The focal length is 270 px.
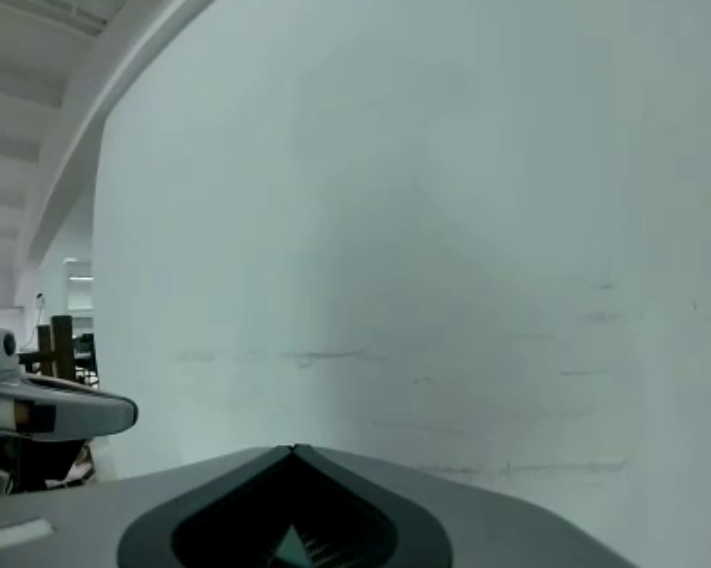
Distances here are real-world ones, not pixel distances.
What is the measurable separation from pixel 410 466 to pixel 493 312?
213 millimetres

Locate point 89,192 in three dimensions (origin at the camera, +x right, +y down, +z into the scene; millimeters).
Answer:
(-1687, -678, 1241)

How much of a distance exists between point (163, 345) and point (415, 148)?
60.8 cm

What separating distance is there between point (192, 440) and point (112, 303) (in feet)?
1.64

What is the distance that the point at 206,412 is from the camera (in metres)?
0.44

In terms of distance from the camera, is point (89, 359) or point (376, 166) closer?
point (376, 166)

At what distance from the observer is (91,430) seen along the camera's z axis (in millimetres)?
110

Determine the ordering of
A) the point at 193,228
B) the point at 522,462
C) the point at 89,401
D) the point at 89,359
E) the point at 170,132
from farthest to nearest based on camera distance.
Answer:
the point at 89,359, the point at 170,132, the point at 193,228, the point at 522,462, the point at 89,401

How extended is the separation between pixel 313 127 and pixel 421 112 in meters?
0.16

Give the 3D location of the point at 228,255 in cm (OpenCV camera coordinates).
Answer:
(-21.7, -5.4, 43.8)

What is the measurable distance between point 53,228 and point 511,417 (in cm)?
301.8

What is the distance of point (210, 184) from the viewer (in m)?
0.47

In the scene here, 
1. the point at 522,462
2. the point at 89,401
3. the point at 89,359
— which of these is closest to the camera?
the point at 89,401

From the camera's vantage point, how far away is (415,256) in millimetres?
329

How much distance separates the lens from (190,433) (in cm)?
45.4

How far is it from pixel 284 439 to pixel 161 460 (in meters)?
0.45

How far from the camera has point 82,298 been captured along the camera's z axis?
337.7 centimetres

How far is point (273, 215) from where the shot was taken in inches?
16.04

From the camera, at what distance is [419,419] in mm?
310

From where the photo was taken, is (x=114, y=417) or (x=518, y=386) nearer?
(x=114, y=417)

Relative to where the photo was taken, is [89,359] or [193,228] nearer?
[193,228]

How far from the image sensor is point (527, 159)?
0.947 ft

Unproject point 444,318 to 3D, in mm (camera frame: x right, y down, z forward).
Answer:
(103, 38, 312)
